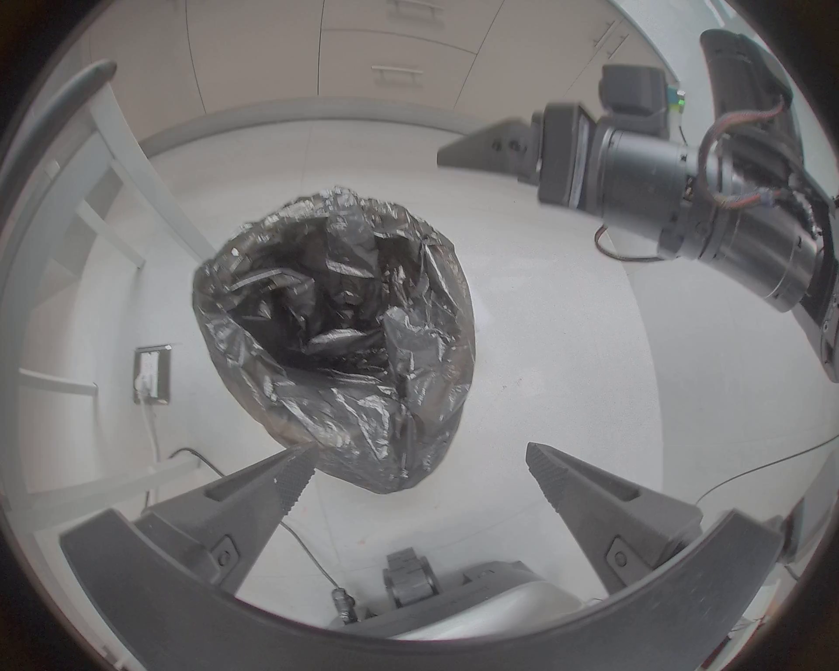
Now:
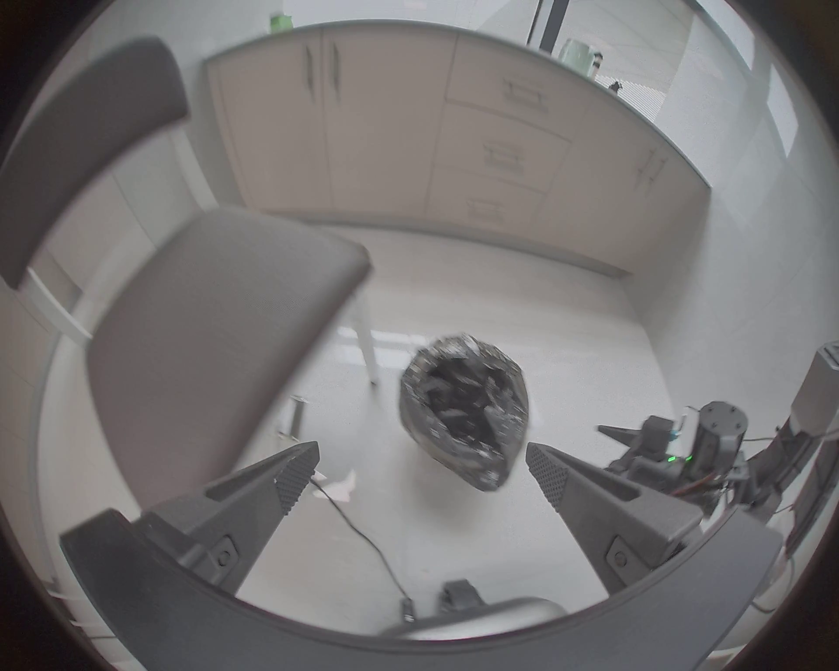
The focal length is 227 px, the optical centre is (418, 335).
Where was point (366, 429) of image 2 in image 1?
hidden
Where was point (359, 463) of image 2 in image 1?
[244, 416]
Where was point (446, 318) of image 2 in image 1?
hidden
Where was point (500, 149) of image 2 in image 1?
[410, 2]
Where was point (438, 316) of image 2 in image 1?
hidden
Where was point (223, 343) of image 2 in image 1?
out of view
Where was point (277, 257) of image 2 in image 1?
out of view
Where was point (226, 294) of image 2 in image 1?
out of view
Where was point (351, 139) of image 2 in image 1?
out of view
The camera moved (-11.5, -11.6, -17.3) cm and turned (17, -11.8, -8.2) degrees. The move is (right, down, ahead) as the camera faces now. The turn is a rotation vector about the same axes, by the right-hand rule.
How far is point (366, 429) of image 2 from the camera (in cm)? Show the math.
Match in image 1: hidden, so can't triangulate
Depth ~ 54.9 cm
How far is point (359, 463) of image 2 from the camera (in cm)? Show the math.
Match in image 1: (244, 416)
Lens distortion: too large to triangulate
Depth ~ 50.4 cm
